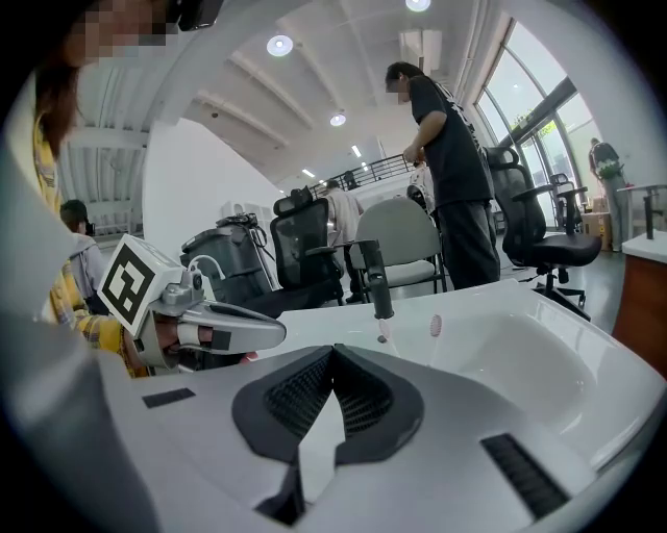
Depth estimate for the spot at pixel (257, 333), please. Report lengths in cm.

12.6 cm.

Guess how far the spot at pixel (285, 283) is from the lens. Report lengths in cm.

116.0 cm.

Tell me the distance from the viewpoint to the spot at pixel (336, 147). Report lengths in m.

4.986 m.

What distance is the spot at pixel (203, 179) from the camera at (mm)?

1867 mm.

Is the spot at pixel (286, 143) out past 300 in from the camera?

No.

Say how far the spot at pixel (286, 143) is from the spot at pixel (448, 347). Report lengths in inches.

277.4 in.

